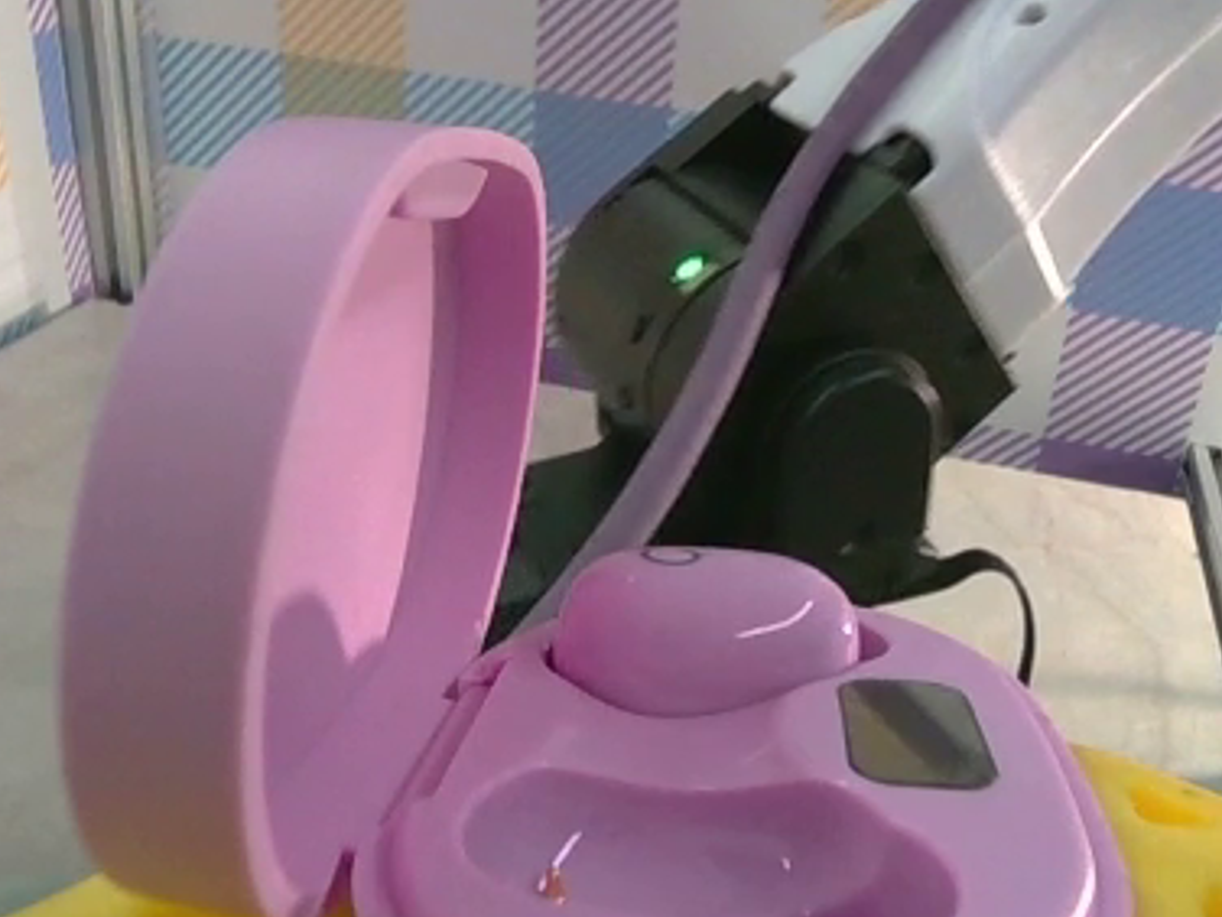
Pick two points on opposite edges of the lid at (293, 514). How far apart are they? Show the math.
Actual size ≈ 4.4 cm
Endpoints: (212, 904), (376, 124)
Size in the image = sqrt((376 - 212)^2 + (904 - 124)^2) = 797 px
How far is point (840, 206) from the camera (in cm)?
22.3
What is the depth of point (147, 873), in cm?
6.7
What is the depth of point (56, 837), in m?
0.444
